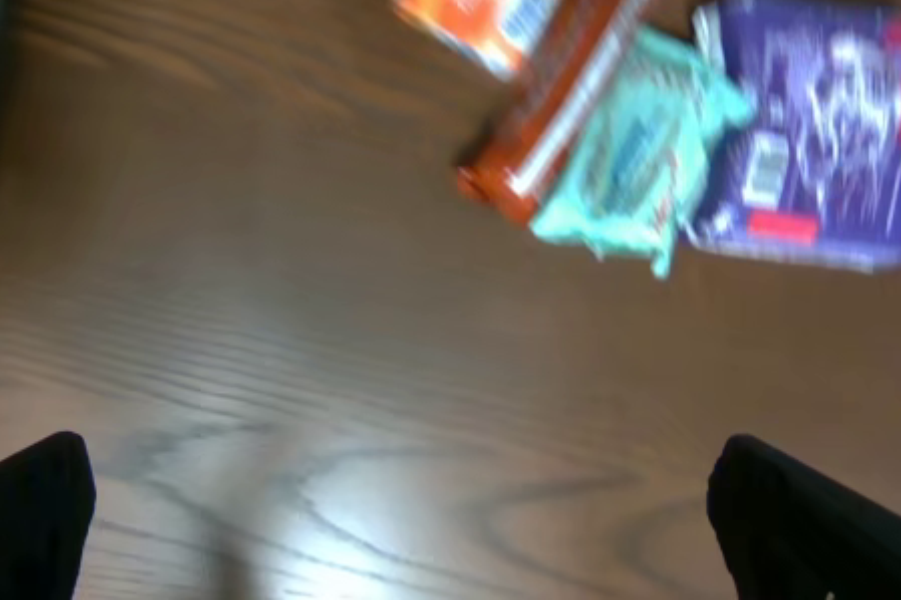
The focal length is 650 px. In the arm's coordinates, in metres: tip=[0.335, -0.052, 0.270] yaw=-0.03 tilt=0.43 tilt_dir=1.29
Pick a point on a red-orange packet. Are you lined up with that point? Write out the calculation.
Red-orange packet: pixel (506, 177)
Spot straight below the gripper: (339, 279)
Gap right in the image ≈ 0.088 m
Gap up in the image ≈ 0.058 m
Image right, in the arm's axes = (cos(yaw), sin(yaw)) = (cos(-0.03), sin(-0.03)) = (1.000, -0.030)
Image up, in the arm's axes = (-sin(yaw), cos(yaw)) = (0.030, 1.000)
Move = gap right × image right + gap up × image up = 0.088 × (1.000, -0.030) + 0.058 × (0.030, 1.000) = (0.090, 0.055) m
Target = tip + move = (0.335, -0.052) + (0.090, 0.055) = (0.425, 0.003) m
Distance to move = √(0.090² + 0.055²) = 0.105 m
Lined up (within 0.02 m)? 0.105 ≥ 0.02, so no
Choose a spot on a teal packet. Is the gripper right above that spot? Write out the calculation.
Teal packet: pixel (619, 207)
Spot straight below the gripper: (339, 279)
Gap right in the image ≈ 0.147 m
Gap up in the image ≈ 0.042 m
Image right, in the arm's axes = (cos(yaw), sin(yaw)) = (cos(-0.03), sin(-0.03)) = (1.000, -0.030)
Image up, in the arm's axes = (-sin(yaw), cos(yaw)) = (0.030, 1.000)
Move = gap right × image right + gap up × image up = 0.147 × (1.000, -0.030) + 0.042 × (0.030, 1.000) = (0.148, 0.038) m
Target = tip + move = (0.335, -0.052) + (0.148, 0.038) = (0.483, -0.014) m
Distance to move = √(0.148² + 0.038²) = 0.153 m
Lined up (within 0.02 m)? 0.153 ≥ 0.02, so no
